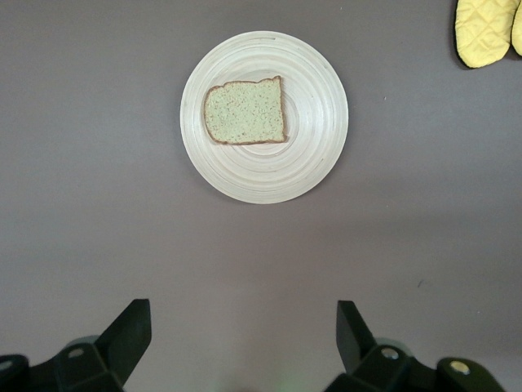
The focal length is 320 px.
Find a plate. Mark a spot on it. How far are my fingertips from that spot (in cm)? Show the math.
Where the fingertips would meet: pixel (243, 319), depth ≈ 16.4 cm
Plate: pixel (267, 173), depth ≈ 59.8 cm
Forward = object depth - fingertip depth = 59.8 - 16.4 = 43.4 cm
Right of the fingertips ≈ 1.7 cm
Down from the fingertips ≈ -11.1 cm
Total distance = sqrt(forward^2 + right^2 + down^2) = sqrt(43.4^2 + 1.7^2 + (-11.1)^2) = 44.8 cm
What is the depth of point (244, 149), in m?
0.60
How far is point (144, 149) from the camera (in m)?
0.61
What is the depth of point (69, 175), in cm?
62.5
